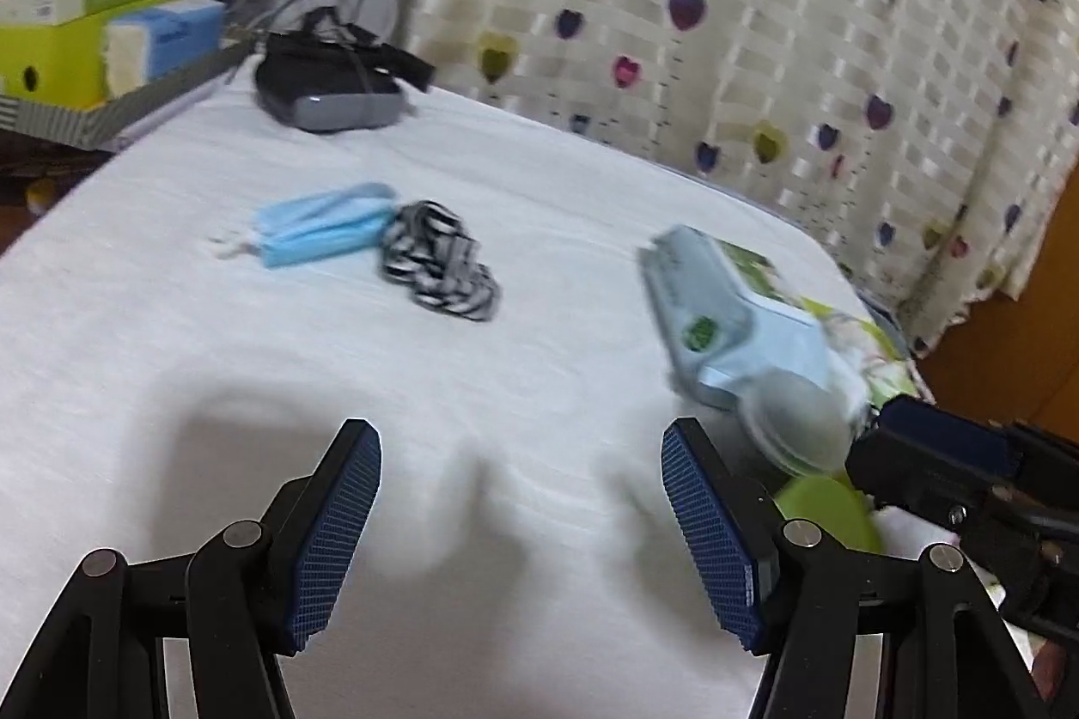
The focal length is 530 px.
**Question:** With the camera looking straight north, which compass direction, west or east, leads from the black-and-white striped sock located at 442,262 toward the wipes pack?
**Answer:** east

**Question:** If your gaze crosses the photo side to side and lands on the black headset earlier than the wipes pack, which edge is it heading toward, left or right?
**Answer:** right

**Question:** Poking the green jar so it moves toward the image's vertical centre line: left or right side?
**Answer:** right

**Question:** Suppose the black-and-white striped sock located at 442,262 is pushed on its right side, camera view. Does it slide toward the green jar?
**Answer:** no

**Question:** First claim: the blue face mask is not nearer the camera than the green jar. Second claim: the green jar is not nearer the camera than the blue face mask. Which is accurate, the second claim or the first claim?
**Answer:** the first claim

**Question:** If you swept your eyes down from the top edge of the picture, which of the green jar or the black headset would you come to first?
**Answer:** the black headset

